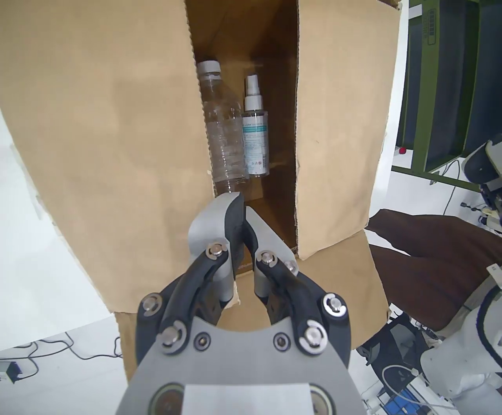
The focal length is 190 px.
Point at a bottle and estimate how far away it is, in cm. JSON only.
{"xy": [255, 127], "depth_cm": 26.7}
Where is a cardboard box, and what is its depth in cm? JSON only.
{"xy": [100, 95], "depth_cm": 10.6}
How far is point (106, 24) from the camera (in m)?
0.094
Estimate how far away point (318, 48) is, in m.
0.140
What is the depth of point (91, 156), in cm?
11.6
